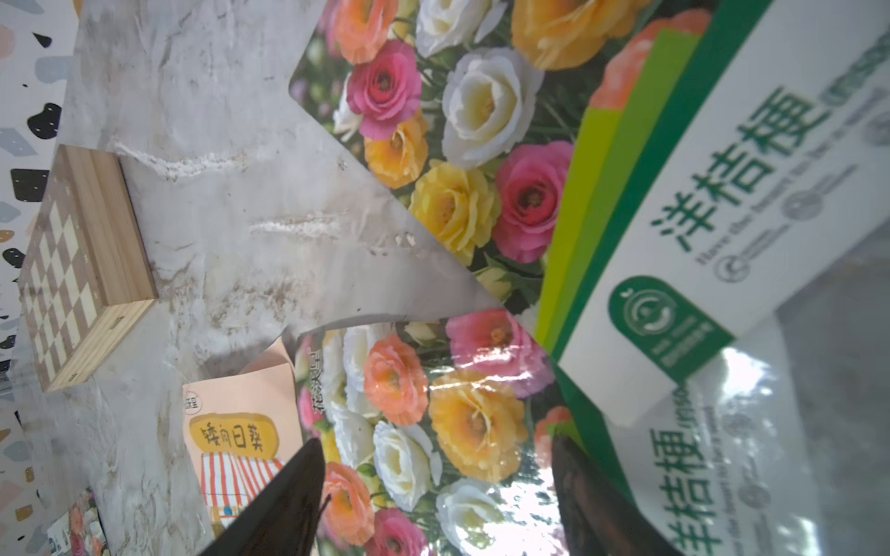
the wooden chessboard near [85, 279] side-to-side offset from the gripper axis: 25.7 cm left.
TCP approach distance the wooden chessboard near [85, 279]: 13.5 cm.
